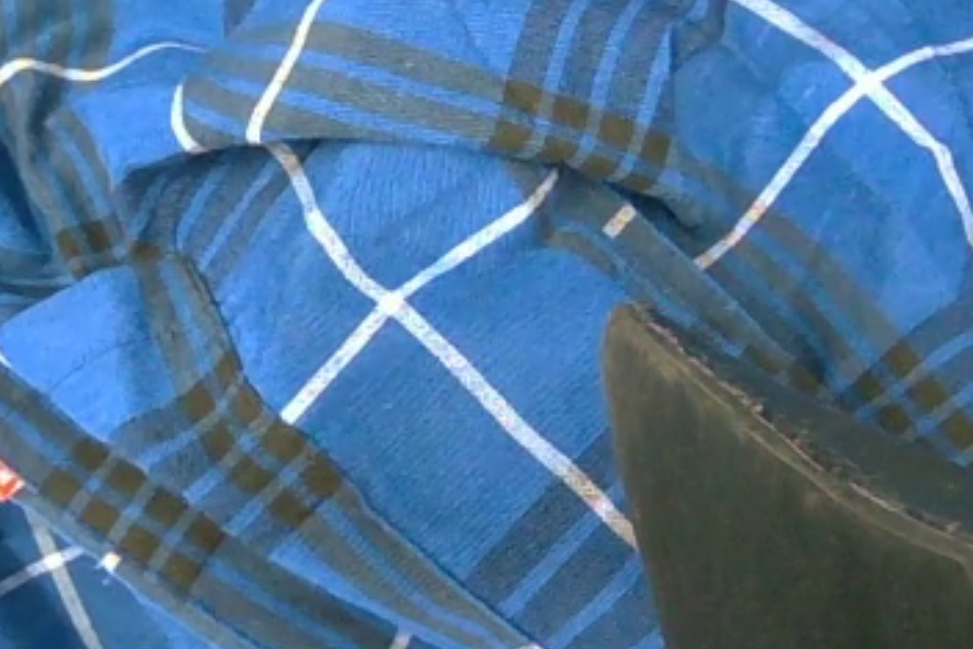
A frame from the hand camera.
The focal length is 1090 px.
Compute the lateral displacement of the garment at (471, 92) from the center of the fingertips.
Right: 3 cm
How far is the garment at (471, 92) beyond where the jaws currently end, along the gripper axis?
6 cm
